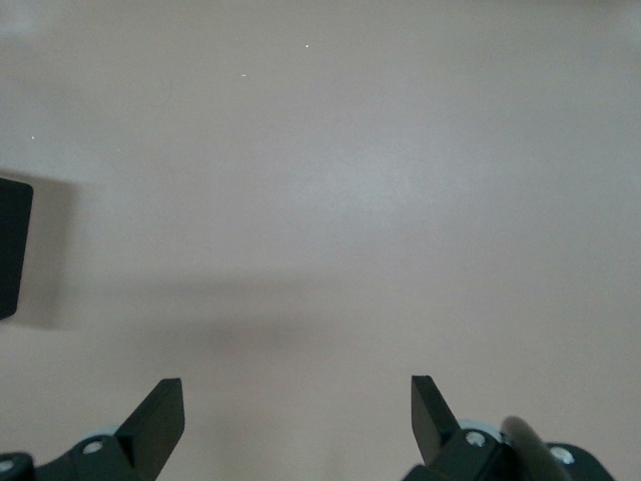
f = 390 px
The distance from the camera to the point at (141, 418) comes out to 4.8 inches.
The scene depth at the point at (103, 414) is 26.0 inches.
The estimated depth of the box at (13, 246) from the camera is 23.9 inches.
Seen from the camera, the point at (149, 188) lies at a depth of 25.2 inches.
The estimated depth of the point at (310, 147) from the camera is 25.2 inches.
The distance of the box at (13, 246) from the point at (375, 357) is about 24.1 inches.
